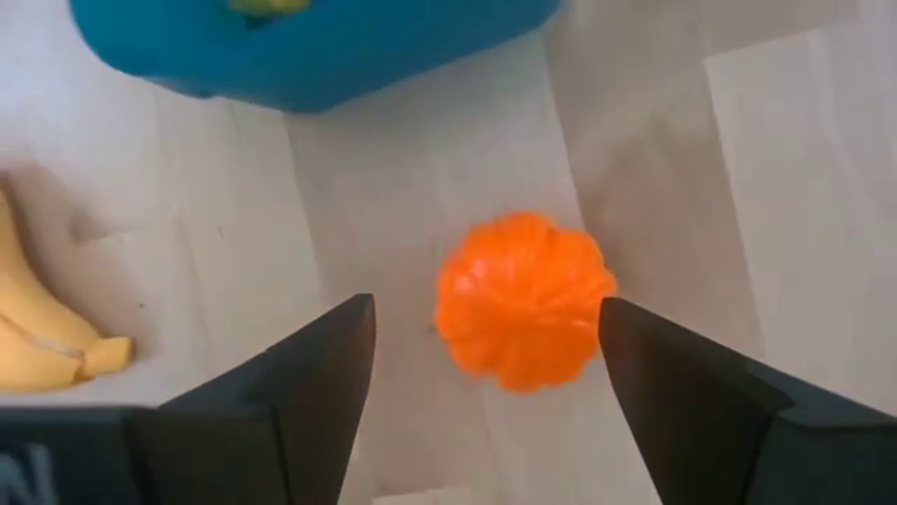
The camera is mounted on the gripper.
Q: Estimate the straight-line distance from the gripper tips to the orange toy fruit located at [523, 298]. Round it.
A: Around 2 centimetres to the orange toy fruit located at [523, 298].
